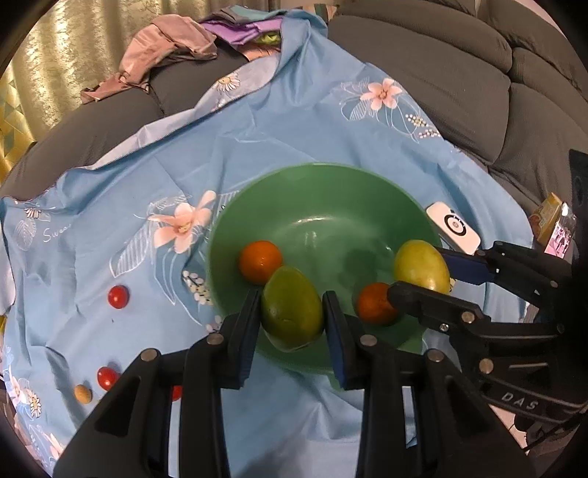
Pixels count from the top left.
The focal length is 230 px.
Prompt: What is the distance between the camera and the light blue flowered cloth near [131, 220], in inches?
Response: approximately 11.7 inches

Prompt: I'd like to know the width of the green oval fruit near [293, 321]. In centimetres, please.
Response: approximately 3.0 centimetres

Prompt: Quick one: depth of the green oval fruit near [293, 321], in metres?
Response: approximately 0.095 metres

